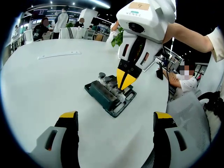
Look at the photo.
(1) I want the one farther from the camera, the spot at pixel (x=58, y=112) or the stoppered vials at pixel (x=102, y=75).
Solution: The stoppered vials at pixel (x=102, y=75).
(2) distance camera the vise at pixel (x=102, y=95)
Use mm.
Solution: Approximately 177 mm.
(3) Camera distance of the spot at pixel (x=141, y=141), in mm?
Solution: Approximately 135 mm.
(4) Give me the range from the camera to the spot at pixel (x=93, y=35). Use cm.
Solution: Approximately 263.9 cm.
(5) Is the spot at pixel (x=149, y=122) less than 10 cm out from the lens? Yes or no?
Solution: No.
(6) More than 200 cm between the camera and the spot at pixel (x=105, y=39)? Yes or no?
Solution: Yes.
